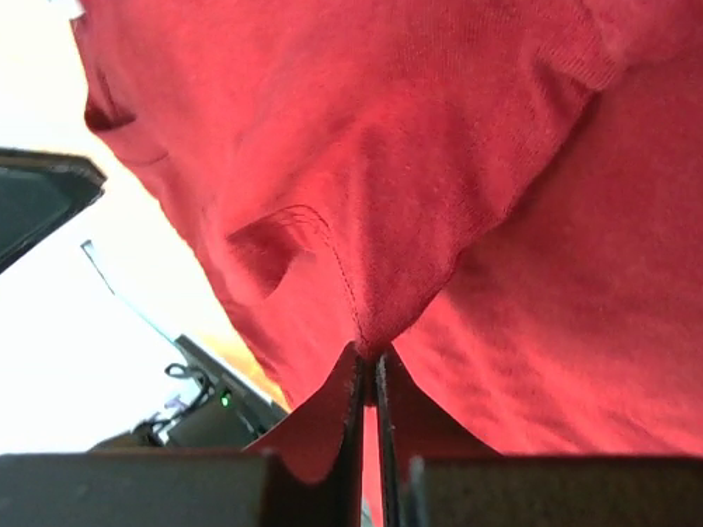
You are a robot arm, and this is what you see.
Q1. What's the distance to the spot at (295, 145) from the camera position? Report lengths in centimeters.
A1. 14.2 cm

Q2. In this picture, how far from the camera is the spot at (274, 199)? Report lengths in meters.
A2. 0.156 m

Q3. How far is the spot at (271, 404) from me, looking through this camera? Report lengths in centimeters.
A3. 43.8 cm

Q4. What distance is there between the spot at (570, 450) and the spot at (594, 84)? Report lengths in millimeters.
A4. 115 mm

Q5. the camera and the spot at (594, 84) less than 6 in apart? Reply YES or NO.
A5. YES

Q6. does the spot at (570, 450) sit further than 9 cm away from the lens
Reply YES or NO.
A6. YES

